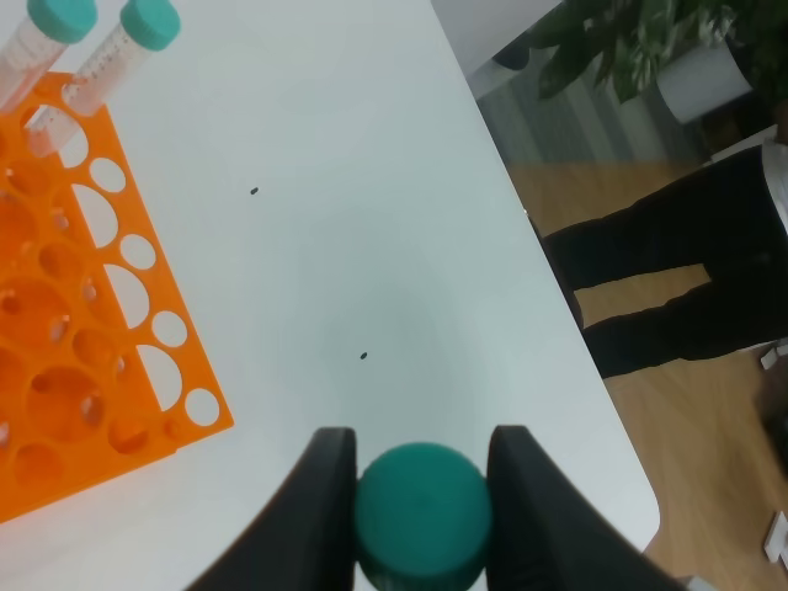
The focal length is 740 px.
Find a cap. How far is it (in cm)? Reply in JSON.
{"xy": [421, 523], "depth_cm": 10.6}
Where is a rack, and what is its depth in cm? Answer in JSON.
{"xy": [86, 297], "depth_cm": 30.8}
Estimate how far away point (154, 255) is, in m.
0.334
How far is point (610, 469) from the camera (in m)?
0.665
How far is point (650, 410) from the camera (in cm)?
270.8
